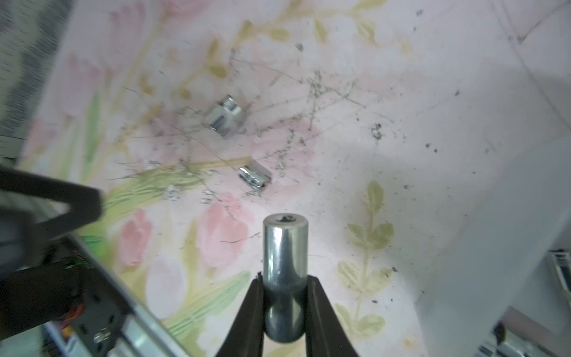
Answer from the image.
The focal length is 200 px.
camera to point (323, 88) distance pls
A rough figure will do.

7 inches

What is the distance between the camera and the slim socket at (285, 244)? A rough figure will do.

3 inches

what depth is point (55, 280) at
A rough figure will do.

9 inches

